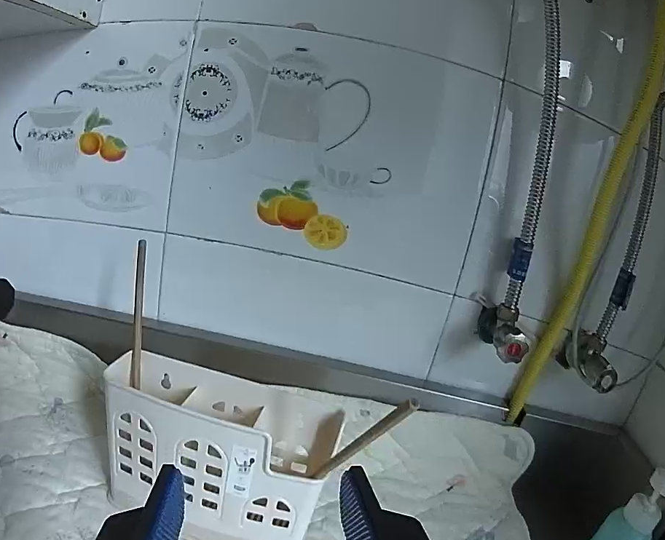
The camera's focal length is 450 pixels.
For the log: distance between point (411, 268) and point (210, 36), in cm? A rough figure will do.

34

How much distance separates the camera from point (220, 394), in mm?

365

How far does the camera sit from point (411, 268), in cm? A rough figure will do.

49

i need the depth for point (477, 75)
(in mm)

439

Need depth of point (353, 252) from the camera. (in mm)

488

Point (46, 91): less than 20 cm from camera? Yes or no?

no

